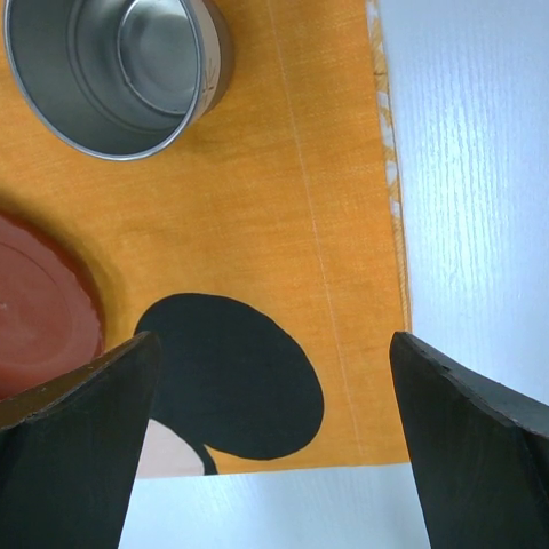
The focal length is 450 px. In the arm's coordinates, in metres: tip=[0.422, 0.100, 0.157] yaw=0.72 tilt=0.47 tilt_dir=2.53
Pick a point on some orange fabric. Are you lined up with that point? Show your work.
Orange fabric: at (263, 211)
Where the gripper would land: (303, 221)
Gap right in the image ≈ -0.023 m
Gap up in the image ≈ 0.006 m
Image right, in the arm's axes = (cos(yaw), sin(yaw)) = (cos(0.72), sin(0.72)) = (0.752, 0.659)
Image up, in the arm's axes = (-sin(yaw), cos(yaw)) = (-0.659, 0.752)
Move = gap right × image right + gap up × image up = -0.023 × (0.752, 0.659) + 0.006 × (-0.659, 0.752) = (-0.021, -0.011) m
Target = tip + move = (0.422, 0.100) + (-0.021, -0.011) = (0.401, 0.089) m
Distance to move = √((-0.021)² + (-0.011)²) = 0.024 m
Lined up (within 0.02 m)? 0.024 ≥ 0.02, so no
